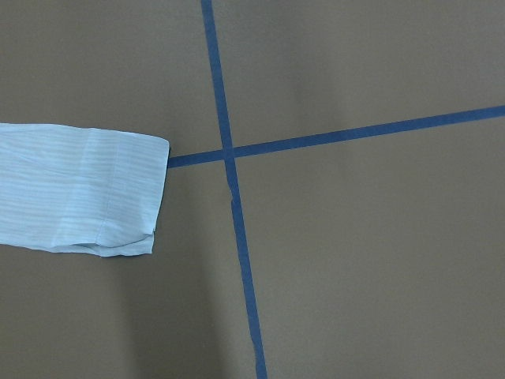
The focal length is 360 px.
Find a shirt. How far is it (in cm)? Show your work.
Location: (70, 189)
Edges: (74, 252), (85, 129)
Size in the image = √((85 - 74)² + (252 - 129)²) = 123 px
Real size ≈ 11.9 cm
Depth = focal length × real size / size in the image = 360 × 11.9 / 123 = 34.8 cm
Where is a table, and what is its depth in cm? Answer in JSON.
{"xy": [119, 316], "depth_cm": 35.6}
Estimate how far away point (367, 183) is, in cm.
35.1
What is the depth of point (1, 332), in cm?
35.6
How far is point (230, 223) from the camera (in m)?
0.35
